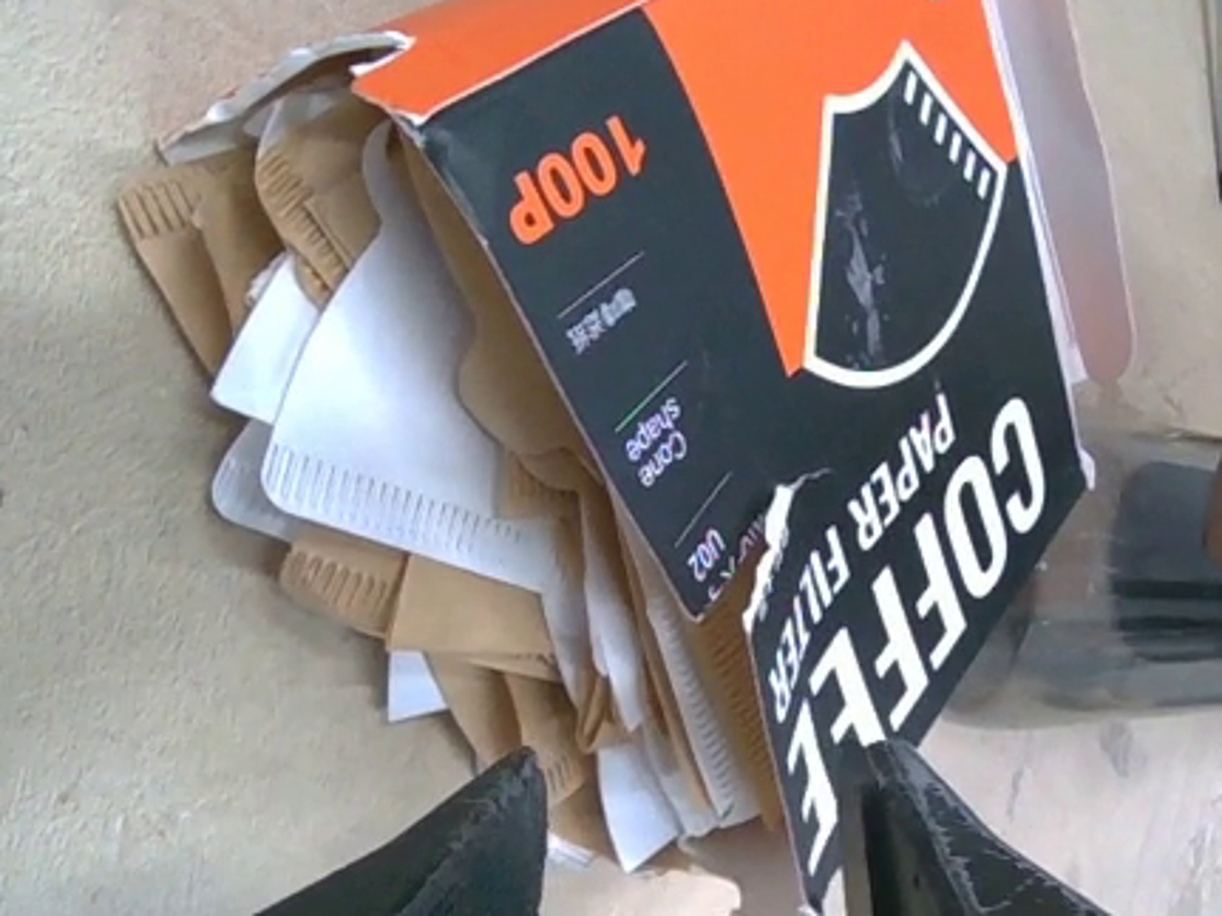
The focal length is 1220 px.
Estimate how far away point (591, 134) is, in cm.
14.7
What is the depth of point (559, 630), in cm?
18.1
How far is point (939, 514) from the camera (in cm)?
22.1
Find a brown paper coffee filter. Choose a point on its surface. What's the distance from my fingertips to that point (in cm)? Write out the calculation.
Where the fingertips would meet: pixel (712, 764), depth ~ 14.8 cm
Brown paper coffee filter: pixel (338, 574), depth ~ 16.5 cm
Ahead = object depth - fingertip depth = 16.5 - 14.8 = 1.7 cm
Right of the fingertips ~ -5.2 cm
Down from the fingertips ~ -2.3 cm
Distance = sqrt(ahead**2 + right**2 + down**2) = sqrt(1.7**2 + (-5.2)**2 + (-2.3)**2) = 5.9 cm
